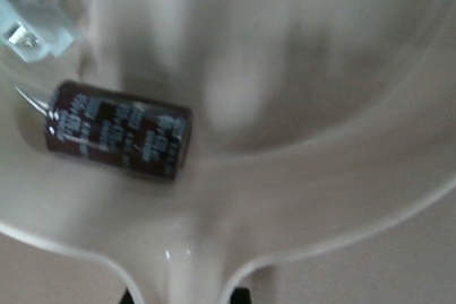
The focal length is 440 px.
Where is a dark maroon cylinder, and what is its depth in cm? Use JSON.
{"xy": [126, 131], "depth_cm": 15.8}
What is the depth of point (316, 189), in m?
0.155
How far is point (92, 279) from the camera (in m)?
0.219
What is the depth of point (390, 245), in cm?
19.5
